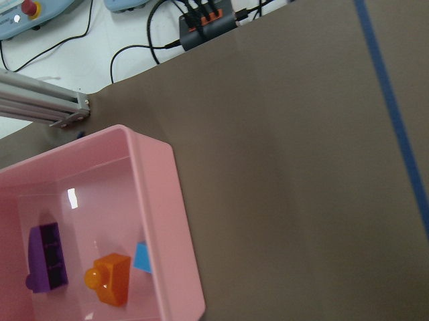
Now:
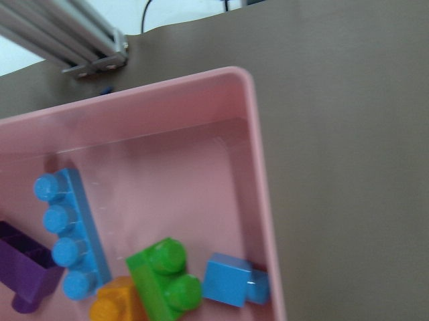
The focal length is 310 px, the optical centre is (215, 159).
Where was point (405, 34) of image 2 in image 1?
[212, 68]
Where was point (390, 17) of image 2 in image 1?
[203, 58]
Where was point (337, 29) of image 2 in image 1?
[172, 70]
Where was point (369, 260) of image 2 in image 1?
[198, 228]
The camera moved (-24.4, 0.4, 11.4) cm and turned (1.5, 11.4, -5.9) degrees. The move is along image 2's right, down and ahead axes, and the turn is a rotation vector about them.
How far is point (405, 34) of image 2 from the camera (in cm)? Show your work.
Match in image 1: (212, 68)
Lens distortion: small
With the camera's turn undone = (212, 68) rotated by (-1.5, -11.4, 5.9) degrees = (159, 72)
Shift in x = 159 - 405 = -246 px
Pixels from centre = 159 - 215 = -56 px
Depth = (focal length · move right - pixels from centre · move ahead) / shift = (310 · (-24.4) - (-56) · 11.4) / (-246) = (-7564 - (-638.4)) / (-246) = -6925.6 / (-246) = 28.2 cm
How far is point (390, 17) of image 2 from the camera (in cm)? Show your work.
Match in image 1: (203, 58)
Lens distortion: small
With the camera's turn undone = (203, 58) rotated by (-1.5, -11.4, 5.9) degrees = (151, 61)
Shift in x = 151 - 390 = -239 px
Pixels from centre = 151 - 215 = -64 px
Depth = (focal length · move right - pixels from centre · move ahead) / shift = (310 · (-24.4) - (-64) · 11.4) / (-239) = (-7564 - (-729.6)) / (-239) = -6834.4 / (-239) = 28.6 cm
